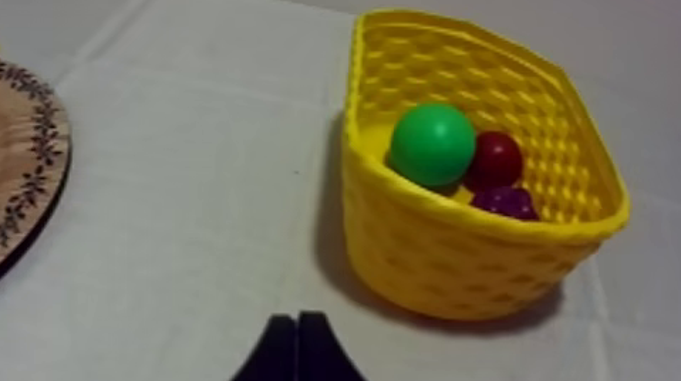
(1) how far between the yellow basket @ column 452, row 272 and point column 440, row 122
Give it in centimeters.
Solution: Somewhere around 14 centimeters.
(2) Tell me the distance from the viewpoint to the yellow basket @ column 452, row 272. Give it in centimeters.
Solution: Roughly 29 centimeters from the viewpoint.
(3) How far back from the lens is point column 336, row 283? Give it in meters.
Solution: The depth is 0.34 meters.
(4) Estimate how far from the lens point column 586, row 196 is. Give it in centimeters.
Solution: I'd say 34 centimeters.
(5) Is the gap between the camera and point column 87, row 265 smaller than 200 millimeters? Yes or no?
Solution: no
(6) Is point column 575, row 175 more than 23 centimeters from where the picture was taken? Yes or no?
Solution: yes
